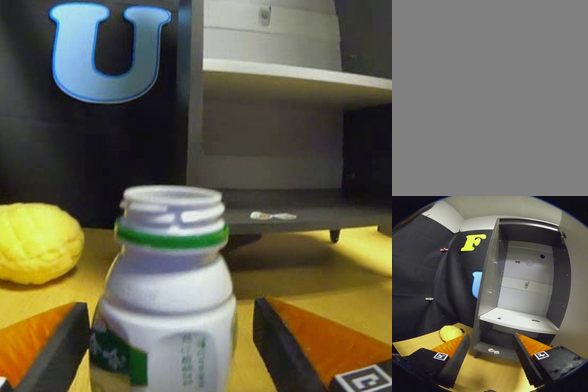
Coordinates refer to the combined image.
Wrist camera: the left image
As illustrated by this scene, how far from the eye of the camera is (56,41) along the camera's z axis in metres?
0.702

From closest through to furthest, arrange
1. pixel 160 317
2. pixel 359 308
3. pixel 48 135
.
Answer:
pixel 160 317 < pixel 359 308 < pixel 48 135

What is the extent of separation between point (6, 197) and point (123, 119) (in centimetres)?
38.2

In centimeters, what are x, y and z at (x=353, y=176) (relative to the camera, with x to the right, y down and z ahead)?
(31.5, -3.4, 62.3)

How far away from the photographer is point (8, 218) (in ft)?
1.453

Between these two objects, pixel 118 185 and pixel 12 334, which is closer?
pixel 12 334

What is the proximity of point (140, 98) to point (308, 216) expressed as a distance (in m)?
0.564

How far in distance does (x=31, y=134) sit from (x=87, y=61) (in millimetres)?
250

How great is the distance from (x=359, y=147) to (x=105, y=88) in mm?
600

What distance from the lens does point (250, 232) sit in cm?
36.6

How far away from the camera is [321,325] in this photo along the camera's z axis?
0.124 m

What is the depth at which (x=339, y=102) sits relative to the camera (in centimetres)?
54.0

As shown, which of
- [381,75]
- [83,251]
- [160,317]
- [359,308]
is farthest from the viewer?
[83,251]

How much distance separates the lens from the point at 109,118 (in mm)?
778

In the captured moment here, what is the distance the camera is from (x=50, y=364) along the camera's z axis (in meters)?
0.097

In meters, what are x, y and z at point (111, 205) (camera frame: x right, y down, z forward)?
(-0.211, 0.029, 0.826)

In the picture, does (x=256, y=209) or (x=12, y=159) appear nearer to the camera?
(x=256, y=209)

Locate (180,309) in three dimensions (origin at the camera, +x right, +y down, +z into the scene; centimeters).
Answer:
(-0.4, 4.3, 10.7)

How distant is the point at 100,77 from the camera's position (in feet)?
2.461

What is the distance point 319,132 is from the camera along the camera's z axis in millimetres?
657

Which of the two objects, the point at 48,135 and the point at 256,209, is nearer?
the point at 256,209

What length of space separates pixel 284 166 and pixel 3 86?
697mm

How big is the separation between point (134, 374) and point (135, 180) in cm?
74.4
